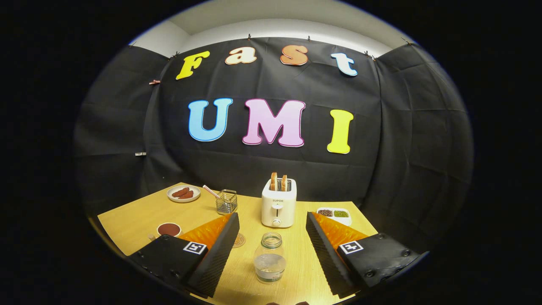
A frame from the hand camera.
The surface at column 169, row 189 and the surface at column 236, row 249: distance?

60.5 centimeters

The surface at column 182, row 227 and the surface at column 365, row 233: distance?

69.8 centimeters

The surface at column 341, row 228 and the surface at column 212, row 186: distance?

91.6 centimeters

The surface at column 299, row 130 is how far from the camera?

76.3 centimeters

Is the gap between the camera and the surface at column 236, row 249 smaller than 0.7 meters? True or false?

True

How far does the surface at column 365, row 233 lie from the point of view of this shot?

37.0 centimeters

